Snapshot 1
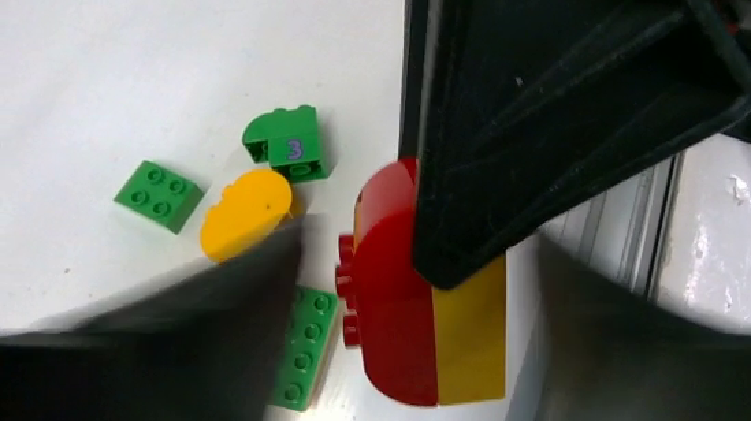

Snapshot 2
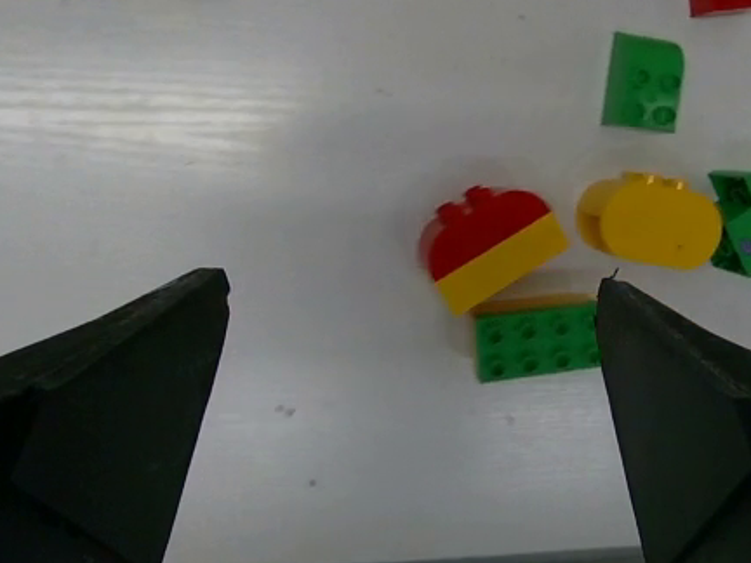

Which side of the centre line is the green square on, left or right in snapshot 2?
Right

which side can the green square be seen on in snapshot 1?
Left

